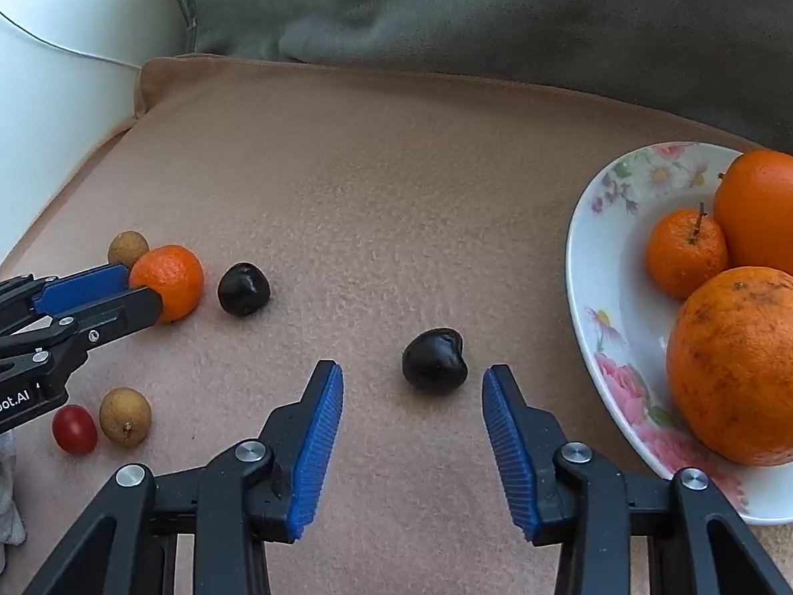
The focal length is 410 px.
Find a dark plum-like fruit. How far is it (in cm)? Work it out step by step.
Position in the image: (433, 365)
Endpoints: (428, 330), (439, 394)
Span in pixels = sqrt((439 - 428)**2 + (394 - 330)**2) = 65 px
Actual span ~ 2.4 cm
Depth = focal length * actual span / span in pixels = 410 * 2.4 / 65 = 15.1 cm
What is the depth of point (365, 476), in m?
0.13
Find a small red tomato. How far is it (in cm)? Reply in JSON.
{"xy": [73, 425], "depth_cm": 13.6}
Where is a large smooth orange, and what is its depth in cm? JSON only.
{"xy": [755, 359], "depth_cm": 7.7}
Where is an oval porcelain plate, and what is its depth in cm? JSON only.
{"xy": [622, 316], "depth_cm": 13.8}
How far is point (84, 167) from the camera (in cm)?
29.4
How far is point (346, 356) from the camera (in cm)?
16.4
